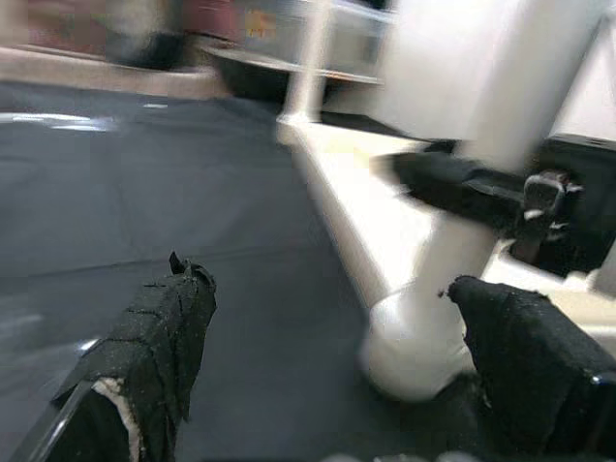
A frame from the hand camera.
Is the spot at pixel (46, 302) or is the spot at pixel (64, 19) the farther one from the camera?
the spot at pixel (64, 19)
What's the range from the camera to the spot at pixel (107, 229)? [inches]
11.7 inches
Can you estimate how far the spot at pixel (64, 19) is from the spot at pixel (46, 302)? [inches]
33.7 inches
Say the depth of the spot at pixel (569, 156). [inches]
6.0 inches
Based on this photo, what's the distance between the spot at pixel (569, 156) and the spot at pixel (318, 65)? [inches]
19.6 inches
How long would a straight line from the spot at pixel (107, 229) to the spot at pixel (569, 257) be? [inches]
11.4 inches
Depth-wise, the spot at pixel (569, 257) or the spot at pixel (318, 65): which comes first?
the spot at pixel (569, 257)
So how far away from us is the spot at pixel (47, 195) in this picture? [inches]
12.6 inches
